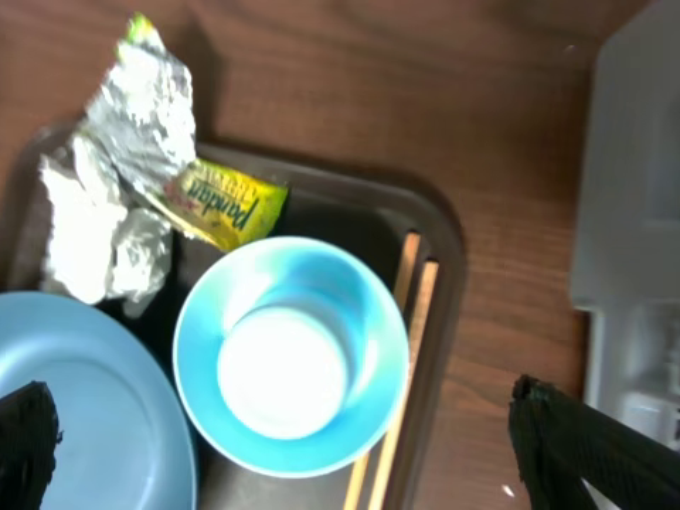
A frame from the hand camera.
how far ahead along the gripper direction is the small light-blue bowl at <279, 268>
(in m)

0.153 meters.

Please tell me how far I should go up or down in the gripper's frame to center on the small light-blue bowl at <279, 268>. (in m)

0.041 meters down.

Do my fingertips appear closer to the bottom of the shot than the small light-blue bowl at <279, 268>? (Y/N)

Y.

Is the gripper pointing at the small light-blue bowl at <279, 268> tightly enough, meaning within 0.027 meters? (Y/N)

N.

